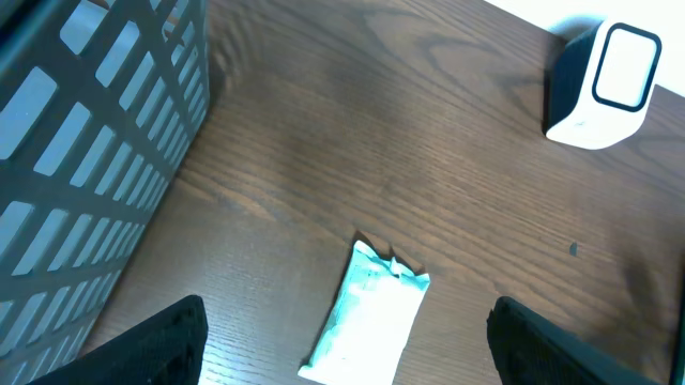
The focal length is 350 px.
To line the gripper up with the white barcode scanner at (605, 67), it needs to move 27.8 centimeters to the right.
To be level with the white barcode scanner at (605, 67), the gripper must still advance 32.0 centimeters.
